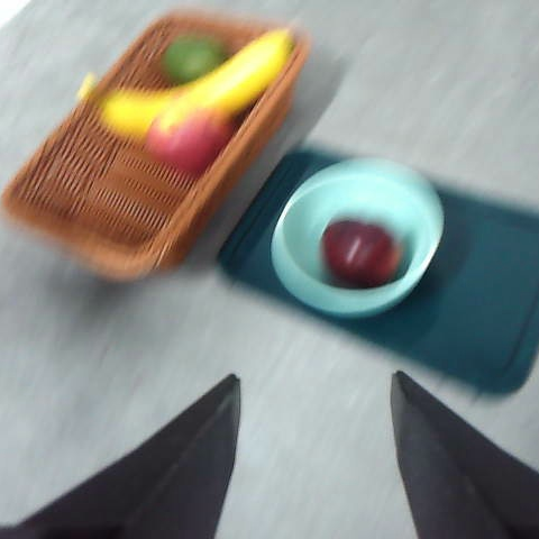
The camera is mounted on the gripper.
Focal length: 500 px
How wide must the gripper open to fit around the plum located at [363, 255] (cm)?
5.9 centimetres.
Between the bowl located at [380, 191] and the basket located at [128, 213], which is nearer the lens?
The bowl.
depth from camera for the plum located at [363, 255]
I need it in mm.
360 millimetres.
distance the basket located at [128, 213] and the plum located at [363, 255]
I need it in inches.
10.2 inches.
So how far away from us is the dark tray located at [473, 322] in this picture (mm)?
378 millimetres.
